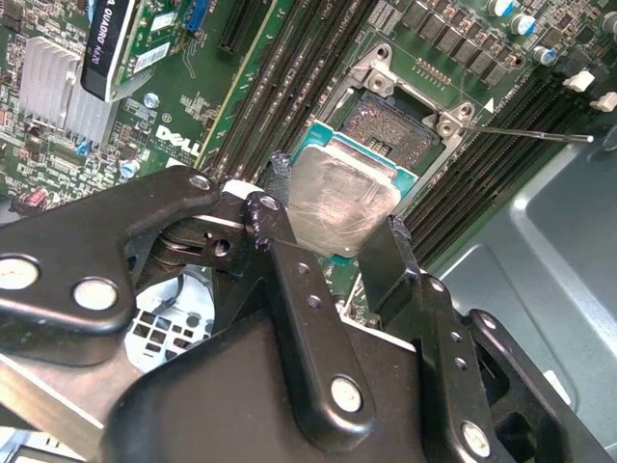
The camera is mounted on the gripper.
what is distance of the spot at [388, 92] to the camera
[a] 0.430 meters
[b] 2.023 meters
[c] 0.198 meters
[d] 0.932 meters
[c] 0.198 meters
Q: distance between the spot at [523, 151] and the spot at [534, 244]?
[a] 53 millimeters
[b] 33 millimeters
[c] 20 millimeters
[a] 53 millimeters
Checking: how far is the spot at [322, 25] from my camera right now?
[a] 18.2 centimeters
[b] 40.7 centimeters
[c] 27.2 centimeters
[a] 18.2 centimeters
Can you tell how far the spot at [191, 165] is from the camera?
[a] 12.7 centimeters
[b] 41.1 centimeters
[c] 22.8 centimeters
[c] 22.8 centimeters
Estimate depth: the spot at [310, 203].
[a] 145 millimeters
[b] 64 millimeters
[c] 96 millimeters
[a] 145 millimeters
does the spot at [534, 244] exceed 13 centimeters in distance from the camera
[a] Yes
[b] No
[a] Yes
